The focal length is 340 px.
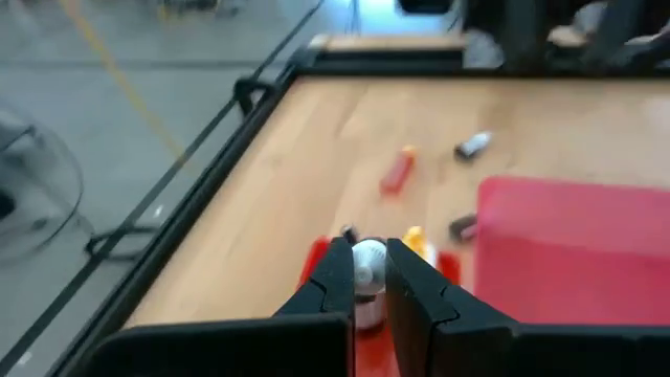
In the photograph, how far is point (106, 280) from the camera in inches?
55.37

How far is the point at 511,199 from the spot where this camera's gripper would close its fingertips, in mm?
225

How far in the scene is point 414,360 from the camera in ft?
0.23

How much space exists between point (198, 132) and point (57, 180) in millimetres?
858

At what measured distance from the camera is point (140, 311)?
312mm

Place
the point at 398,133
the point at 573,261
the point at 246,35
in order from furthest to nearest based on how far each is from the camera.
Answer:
the point at 246,35 > the point at 398,133 > the point at 573,261

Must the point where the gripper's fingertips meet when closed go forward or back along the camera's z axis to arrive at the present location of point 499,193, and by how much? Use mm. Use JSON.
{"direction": "forward", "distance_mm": 176}

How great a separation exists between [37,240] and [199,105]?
1.24 m

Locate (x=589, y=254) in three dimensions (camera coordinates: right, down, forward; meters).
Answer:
(0.215, 0.054, 0.287)

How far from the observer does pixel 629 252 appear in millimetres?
282

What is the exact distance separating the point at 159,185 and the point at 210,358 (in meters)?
2.00

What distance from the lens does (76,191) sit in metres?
1.89

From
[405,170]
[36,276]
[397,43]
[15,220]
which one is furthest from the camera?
[15,220]

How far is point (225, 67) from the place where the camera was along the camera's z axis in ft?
9.19

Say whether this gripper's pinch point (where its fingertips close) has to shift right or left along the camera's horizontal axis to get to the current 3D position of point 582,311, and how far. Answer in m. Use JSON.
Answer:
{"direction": "right", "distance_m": 0.176}

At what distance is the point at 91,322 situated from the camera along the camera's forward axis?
0.964 feet

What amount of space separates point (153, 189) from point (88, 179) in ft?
1.63

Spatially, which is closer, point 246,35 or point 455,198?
point 455,198

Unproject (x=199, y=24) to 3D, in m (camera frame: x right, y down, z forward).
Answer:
(-1.528, -1.844, 3.715)

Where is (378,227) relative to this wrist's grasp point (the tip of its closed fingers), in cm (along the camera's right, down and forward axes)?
(3.1, 1.7, 23.2)

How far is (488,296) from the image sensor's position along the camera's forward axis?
10.83 inches

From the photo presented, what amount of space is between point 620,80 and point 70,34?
5378mm

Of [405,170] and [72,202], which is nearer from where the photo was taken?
[405,170]

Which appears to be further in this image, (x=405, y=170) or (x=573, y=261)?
(x=405, y=170)

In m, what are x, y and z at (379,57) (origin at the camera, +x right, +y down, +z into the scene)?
(0.070, -0.227, 0.571)

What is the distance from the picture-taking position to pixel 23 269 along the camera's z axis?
1.52 metres

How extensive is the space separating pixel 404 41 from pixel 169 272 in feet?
1.70
